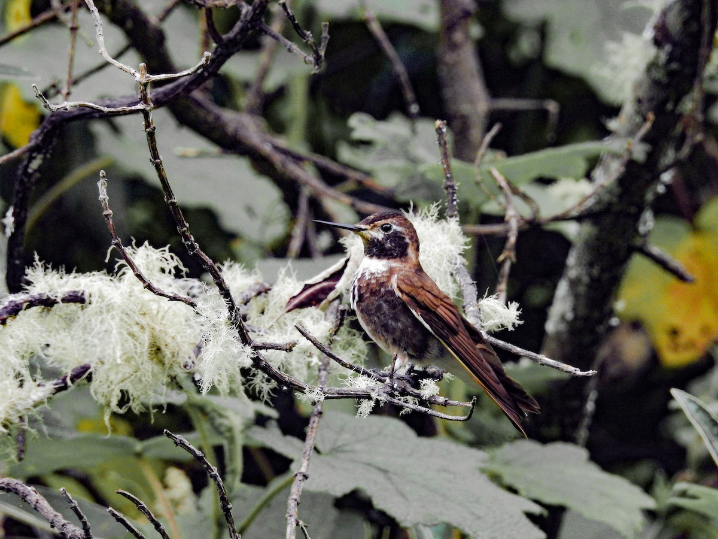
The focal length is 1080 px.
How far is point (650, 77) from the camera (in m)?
0.579
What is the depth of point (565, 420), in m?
0.614
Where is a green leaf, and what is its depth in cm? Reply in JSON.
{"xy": [550, 162], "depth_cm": 56.1}
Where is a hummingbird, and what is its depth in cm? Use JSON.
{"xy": [422, 312], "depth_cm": 40.4}
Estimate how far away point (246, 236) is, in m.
0.722
